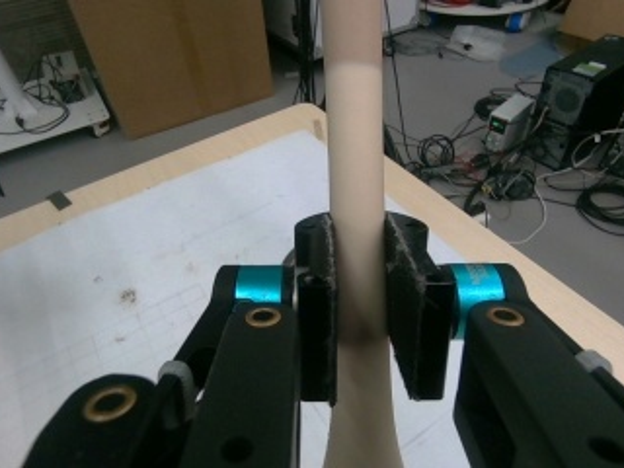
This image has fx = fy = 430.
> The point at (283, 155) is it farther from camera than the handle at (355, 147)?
yes
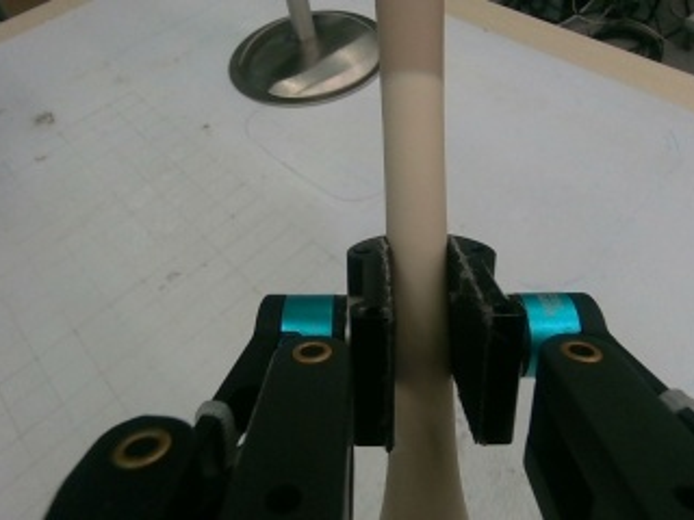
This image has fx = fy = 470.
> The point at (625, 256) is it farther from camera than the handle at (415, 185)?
yes
